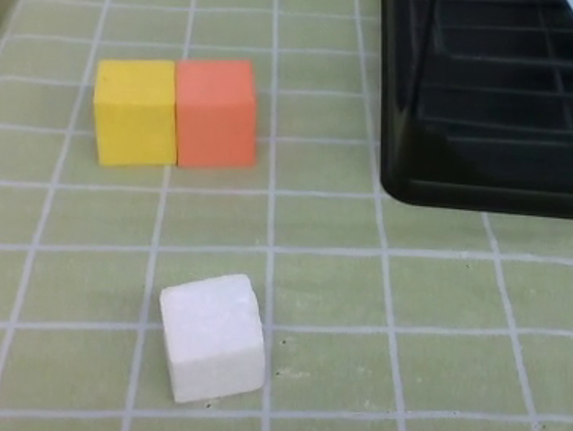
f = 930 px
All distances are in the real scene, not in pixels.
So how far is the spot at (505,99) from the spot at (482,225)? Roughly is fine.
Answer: Approximately 8 cm.
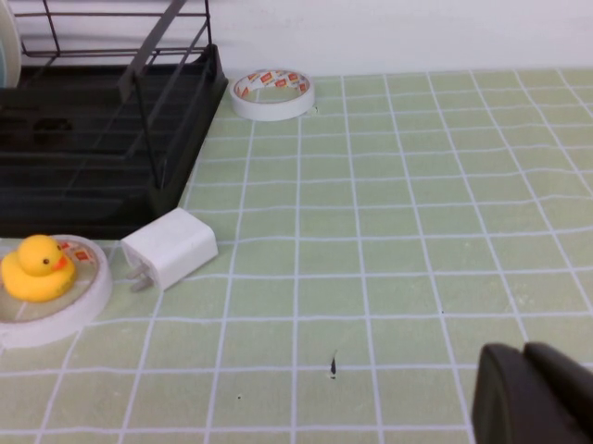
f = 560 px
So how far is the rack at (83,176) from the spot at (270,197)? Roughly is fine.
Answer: Approximately 15 cm.
